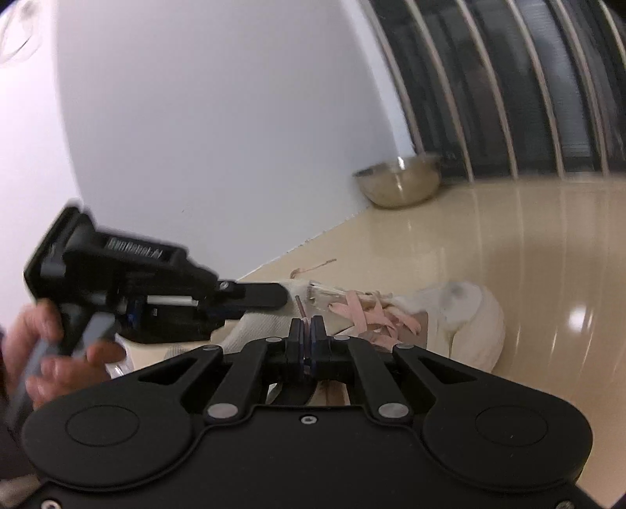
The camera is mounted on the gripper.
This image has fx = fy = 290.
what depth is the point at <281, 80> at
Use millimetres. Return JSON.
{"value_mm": 554}
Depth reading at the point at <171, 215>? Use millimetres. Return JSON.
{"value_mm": 445}
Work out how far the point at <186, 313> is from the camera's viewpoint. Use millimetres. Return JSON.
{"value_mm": 184}
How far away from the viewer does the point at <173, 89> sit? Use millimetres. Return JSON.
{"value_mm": 414}
